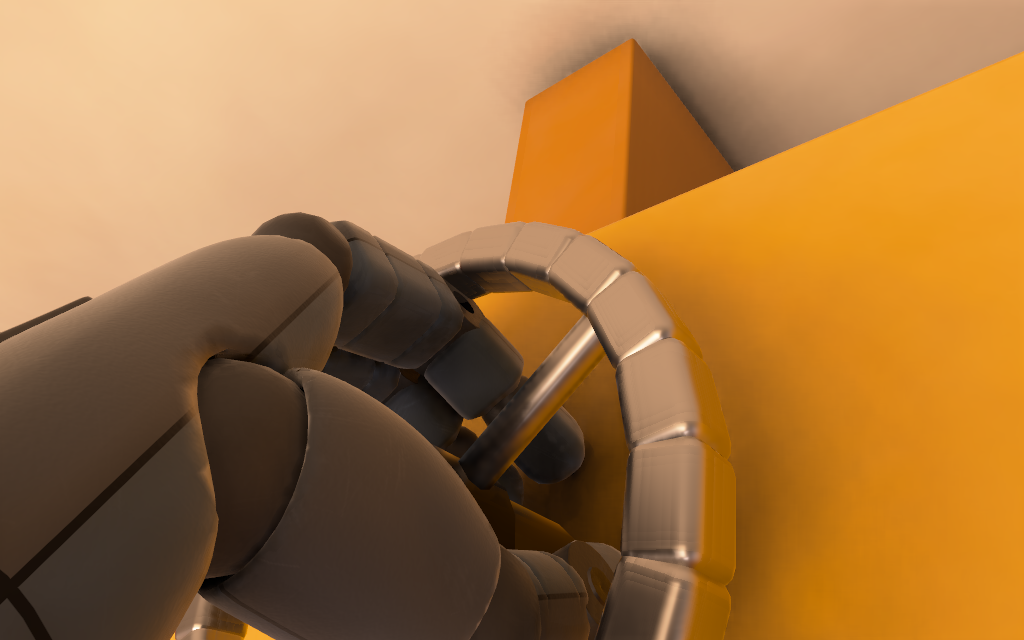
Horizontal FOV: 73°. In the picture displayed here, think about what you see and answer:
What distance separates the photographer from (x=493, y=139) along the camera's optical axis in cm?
43.3

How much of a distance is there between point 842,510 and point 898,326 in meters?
0.036

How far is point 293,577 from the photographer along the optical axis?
6.9 cm

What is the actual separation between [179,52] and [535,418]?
38.6 centimetres

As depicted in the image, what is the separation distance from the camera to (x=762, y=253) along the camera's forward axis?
0.158 meters

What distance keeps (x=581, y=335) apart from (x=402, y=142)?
34.9cm

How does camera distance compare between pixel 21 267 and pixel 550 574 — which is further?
pixel 21 267

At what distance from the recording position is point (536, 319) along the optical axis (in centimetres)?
20.0

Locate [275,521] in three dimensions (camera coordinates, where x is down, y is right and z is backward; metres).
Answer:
(0.020, -0.024, -0.069)

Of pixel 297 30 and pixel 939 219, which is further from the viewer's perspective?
pixel 297 30

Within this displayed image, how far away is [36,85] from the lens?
1.455 ft

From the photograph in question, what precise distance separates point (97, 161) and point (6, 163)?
0.078 meters

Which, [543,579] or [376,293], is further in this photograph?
[376,293]

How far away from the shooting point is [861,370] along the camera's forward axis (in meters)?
0.129

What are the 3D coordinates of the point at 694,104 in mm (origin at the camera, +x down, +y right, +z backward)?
(-122, 104, -392)

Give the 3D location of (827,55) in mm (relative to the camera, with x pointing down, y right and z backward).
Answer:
(-136, 163, -356)

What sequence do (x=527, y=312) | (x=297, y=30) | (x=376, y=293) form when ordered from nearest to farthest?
1. (x=376, y=293)
2. (x=527, y=312)
3. (x=297, y=30)

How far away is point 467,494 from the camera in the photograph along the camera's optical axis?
87 mm

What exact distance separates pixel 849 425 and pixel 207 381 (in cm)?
10.9

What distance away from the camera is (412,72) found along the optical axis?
398mm

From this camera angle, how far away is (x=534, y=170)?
0.337 m

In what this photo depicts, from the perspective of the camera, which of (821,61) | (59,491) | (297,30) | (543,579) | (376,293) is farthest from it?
(297,30)

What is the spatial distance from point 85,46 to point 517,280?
402 millimetres
